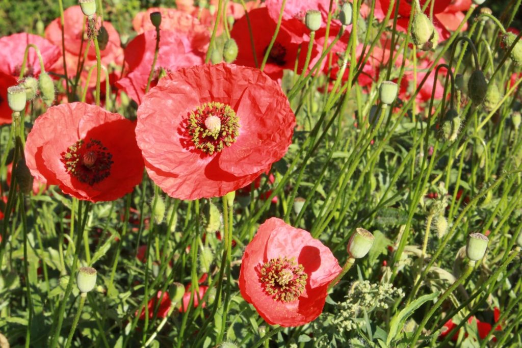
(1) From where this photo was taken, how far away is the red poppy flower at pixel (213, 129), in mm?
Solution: about 439 millimeters
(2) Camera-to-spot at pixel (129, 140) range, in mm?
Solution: about 464 millimeters
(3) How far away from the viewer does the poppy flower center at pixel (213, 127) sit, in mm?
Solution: about 438 millimeters
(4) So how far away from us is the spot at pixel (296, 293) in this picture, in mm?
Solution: about 450 millimeters
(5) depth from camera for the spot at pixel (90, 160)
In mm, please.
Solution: about 457 millimeters
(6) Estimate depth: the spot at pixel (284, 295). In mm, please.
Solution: about 448 millimeters
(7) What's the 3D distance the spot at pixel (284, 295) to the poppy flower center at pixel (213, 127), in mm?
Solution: about 88 millimeters
